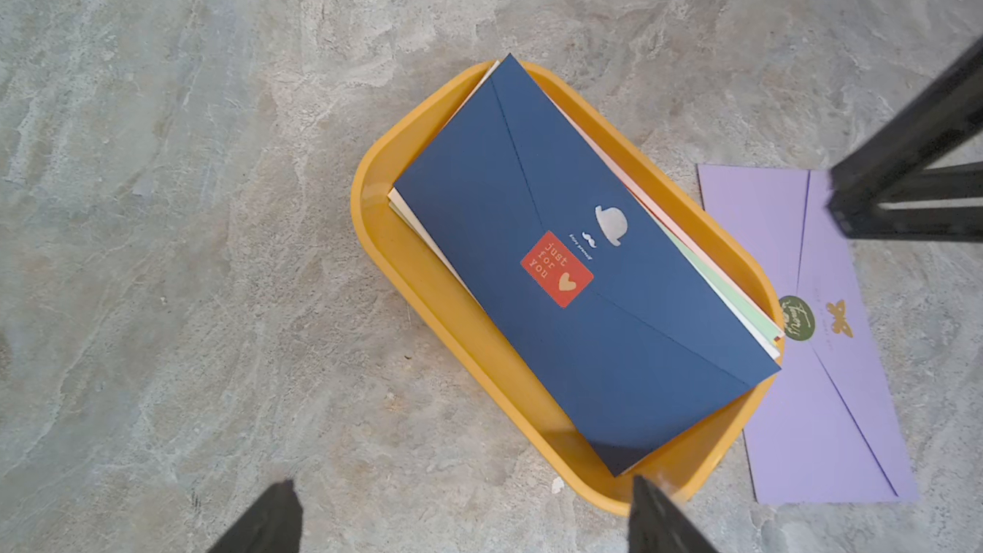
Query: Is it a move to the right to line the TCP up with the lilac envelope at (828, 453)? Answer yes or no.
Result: yes
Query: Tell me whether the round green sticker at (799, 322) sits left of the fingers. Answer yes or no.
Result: no
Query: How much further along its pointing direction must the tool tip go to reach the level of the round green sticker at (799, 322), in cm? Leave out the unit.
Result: 20.8
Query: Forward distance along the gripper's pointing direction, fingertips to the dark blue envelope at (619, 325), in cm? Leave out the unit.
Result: 16.1
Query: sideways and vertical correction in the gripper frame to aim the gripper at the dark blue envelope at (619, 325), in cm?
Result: right 8.7 and down 9.0
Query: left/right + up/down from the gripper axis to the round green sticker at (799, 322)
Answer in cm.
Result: right 22.9 and down 12.5
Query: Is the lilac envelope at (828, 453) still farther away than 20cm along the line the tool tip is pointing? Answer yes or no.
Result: no
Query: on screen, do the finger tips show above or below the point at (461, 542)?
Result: above
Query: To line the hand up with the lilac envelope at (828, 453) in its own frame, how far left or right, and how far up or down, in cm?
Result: right 23.1 and down 17.8
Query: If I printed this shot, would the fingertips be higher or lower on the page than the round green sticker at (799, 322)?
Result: lower
